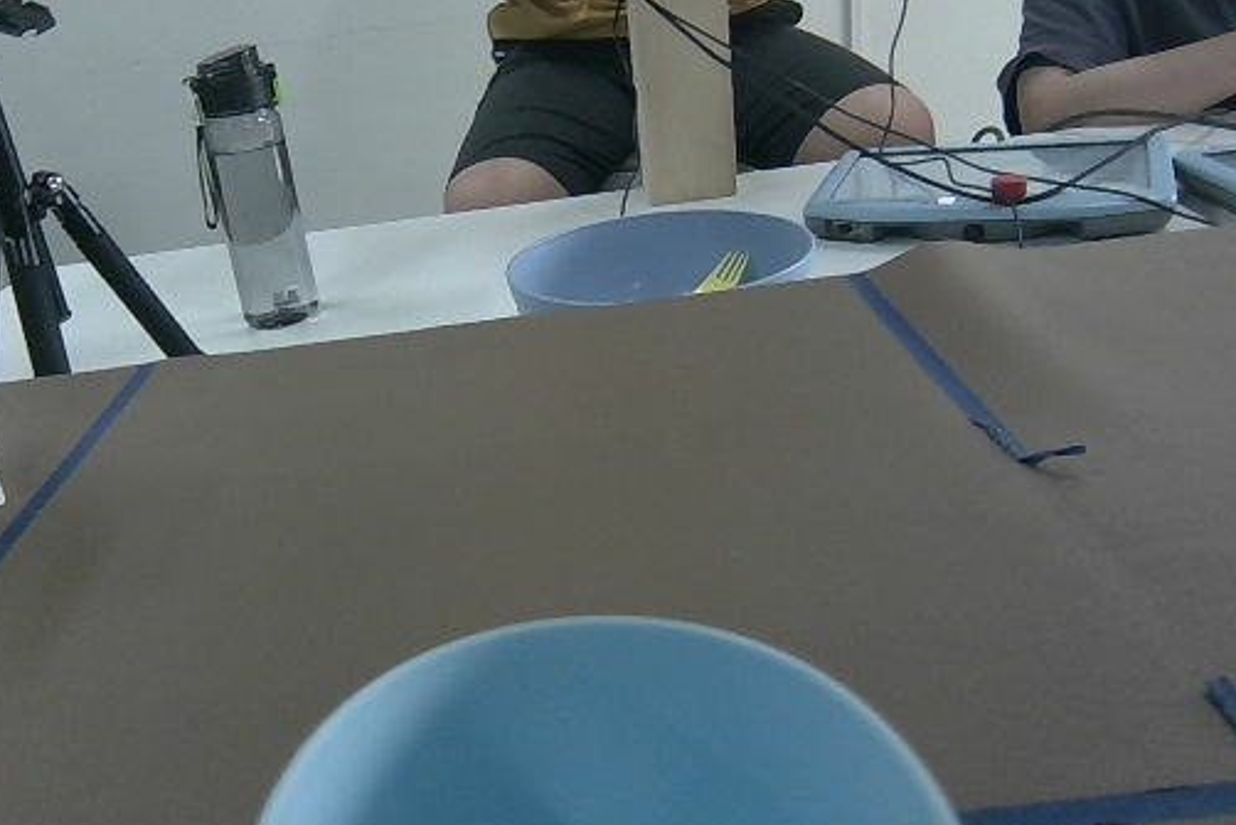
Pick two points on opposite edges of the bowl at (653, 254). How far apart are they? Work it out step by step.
Real size: about 19.5 cm
Edges: (509, 276), (811, 234)
Size in the image = sqrt((811 - 509)^2 + (276 - 234)^2) = 305 px
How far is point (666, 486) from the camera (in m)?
0.442
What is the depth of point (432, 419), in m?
0.531
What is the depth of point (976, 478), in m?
0.417
